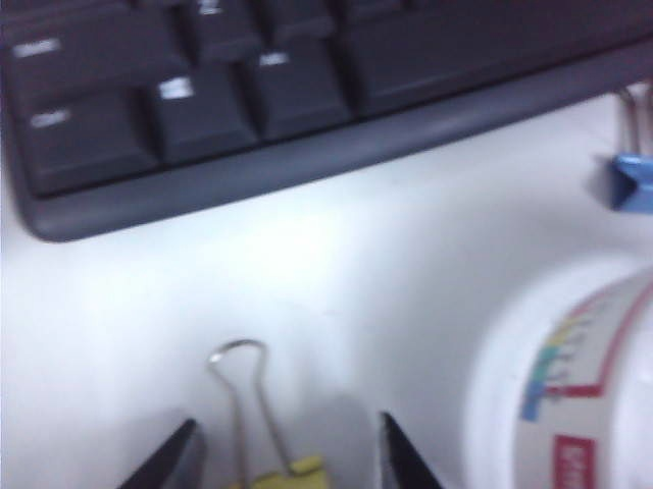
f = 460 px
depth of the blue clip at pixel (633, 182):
128 mm
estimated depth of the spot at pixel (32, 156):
103 mm
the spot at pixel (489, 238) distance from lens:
127 mm
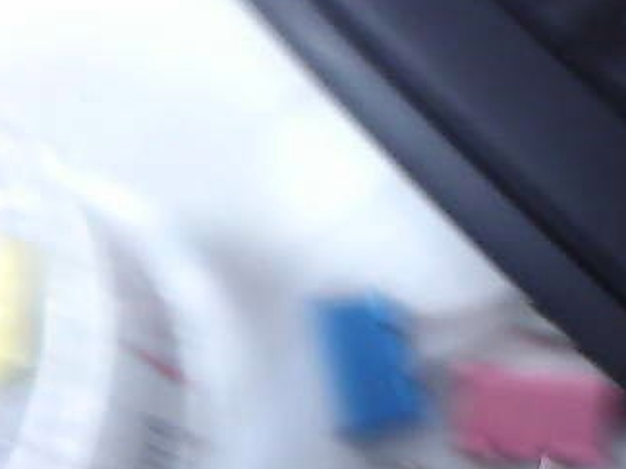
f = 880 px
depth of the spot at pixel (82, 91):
198 mm
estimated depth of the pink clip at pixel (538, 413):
147 mm
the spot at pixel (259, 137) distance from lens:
187 mm
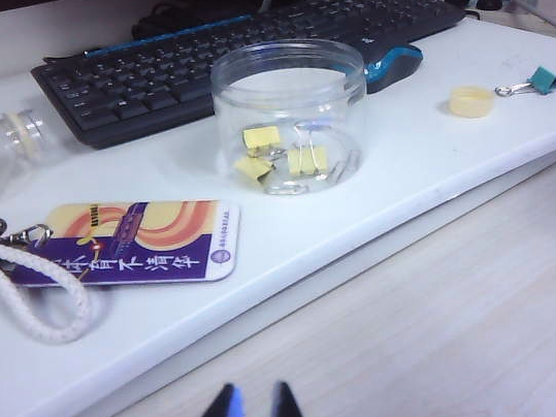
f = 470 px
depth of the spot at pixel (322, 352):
270 mm
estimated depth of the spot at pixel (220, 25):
504 mm
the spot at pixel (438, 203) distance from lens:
299 mm
